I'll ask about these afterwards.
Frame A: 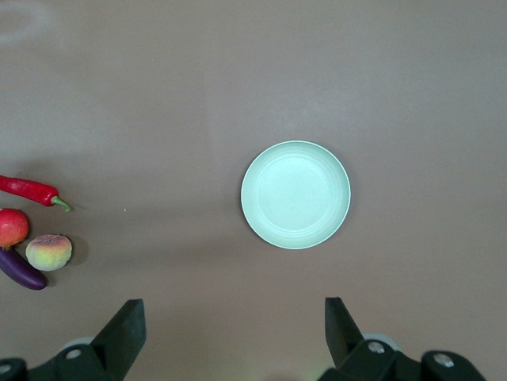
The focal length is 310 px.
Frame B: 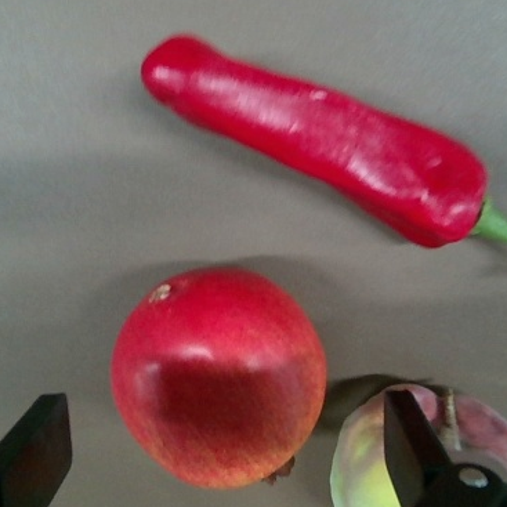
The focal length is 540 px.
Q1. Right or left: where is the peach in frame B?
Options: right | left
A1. right

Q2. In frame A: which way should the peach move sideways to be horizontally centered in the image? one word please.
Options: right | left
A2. right

